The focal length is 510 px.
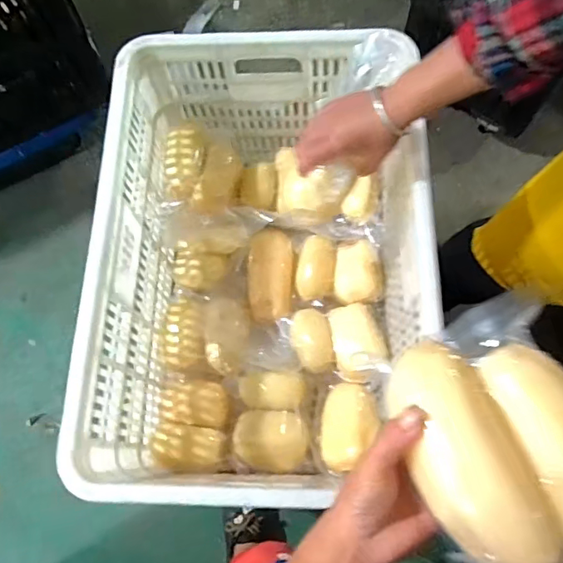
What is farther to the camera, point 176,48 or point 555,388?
point 176,48

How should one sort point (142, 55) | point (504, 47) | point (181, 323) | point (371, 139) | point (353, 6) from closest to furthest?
1. point (504, 47)
2. point (371, 139)
3. point (142, 55)
4. point (181, 323)
5. point (353, 6)

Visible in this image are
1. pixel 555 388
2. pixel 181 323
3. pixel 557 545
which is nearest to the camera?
pixel 557 545

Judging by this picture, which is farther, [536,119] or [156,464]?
[536,119]

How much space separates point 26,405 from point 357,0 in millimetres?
1495

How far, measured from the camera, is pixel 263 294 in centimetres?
84.5

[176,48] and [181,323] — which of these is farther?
[181,323]

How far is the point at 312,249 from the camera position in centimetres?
84.0

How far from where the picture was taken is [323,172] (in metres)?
0.605

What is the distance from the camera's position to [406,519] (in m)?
0.343

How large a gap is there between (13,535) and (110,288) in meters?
0.935

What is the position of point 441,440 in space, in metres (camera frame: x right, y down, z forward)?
(0.105, 0.104, 0.335)

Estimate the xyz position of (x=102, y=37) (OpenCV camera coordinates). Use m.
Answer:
(-0.532, -0.724, 1.519)

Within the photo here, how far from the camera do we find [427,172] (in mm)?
634

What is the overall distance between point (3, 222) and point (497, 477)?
58.46 inches

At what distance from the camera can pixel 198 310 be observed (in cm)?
83.7

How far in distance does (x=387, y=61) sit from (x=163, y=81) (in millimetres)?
345

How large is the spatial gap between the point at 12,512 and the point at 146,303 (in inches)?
32.02

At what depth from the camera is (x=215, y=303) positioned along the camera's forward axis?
0.830 metres

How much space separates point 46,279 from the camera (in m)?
1.391

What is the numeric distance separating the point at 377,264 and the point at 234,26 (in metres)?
1.201

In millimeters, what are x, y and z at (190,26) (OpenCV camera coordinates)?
(-278, -776, 1555)

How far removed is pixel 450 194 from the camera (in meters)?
1.399
